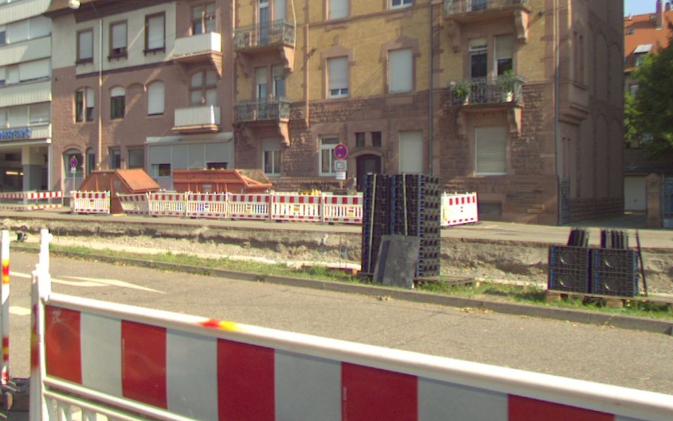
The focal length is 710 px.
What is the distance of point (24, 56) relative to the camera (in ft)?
140

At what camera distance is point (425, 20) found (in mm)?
29507

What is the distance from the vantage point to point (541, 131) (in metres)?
27.3

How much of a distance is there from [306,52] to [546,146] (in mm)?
11047

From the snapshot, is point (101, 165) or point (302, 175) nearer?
point (302, 175)

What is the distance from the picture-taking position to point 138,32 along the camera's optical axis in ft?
123

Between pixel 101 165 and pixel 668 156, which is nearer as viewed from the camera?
pixel 101 165

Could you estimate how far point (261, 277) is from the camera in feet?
31.0

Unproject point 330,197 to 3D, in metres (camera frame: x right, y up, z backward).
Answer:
(-0.33, 0.55, -29.45)

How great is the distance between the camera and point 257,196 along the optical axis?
27.4 meters

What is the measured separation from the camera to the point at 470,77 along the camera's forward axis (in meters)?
28.9

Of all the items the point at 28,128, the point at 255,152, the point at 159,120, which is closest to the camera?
the point at 255,152

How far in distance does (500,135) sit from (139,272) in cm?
2040

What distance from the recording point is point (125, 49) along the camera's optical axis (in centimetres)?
3802

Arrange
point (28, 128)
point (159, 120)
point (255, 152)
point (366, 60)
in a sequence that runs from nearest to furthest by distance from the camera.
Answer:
point (366, 60) < point (255, 152) < point (159, 120) < point (28, 128)

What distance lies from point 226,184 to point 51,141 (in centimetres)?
1818

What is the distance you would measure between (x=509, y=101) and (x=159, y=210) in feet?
47.2

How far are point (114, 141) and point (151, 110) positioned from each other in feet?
10.4

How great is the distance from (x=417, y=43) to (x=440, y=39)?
1.04 metres

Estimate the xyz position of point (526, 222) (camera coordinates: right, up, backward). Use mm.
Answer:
(6692, -387, -27651)

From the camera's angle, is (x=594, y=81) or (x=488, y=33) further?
(x=594, y=81)

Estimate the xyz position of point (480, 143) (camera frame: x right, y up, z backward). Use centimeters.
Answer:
(535, 253, -2866)

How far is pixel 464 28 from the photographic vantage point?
93.7 feet
